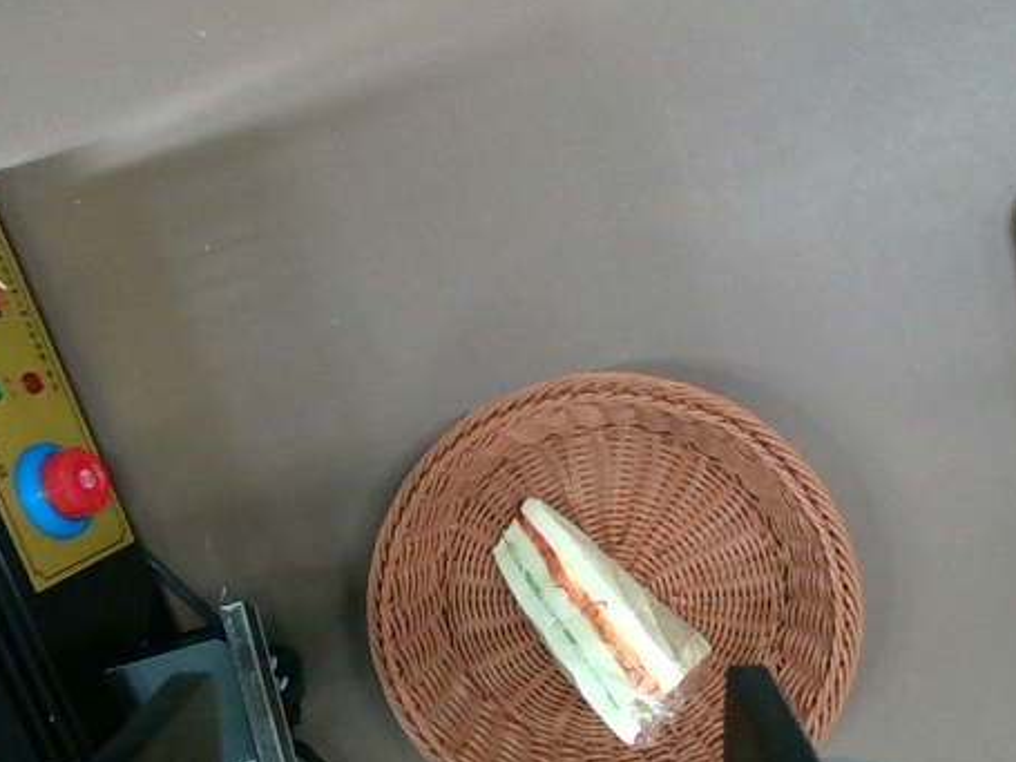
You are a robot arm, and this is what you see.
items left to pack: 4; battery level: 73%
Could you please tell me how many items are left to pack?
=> 4 items
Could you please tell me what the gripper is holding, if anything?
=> The gripper doesn't appear to be holding anything.
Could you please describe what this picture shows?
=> A wrapped sandwich lies in a round woven basket on a grey surface, with dark gripper parts at the bottom edge and a yellow panel with a red and blue button at the left.
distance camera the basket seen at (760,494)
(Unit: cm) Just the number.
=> 53.8
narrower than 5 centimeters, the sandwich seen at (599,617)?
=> No
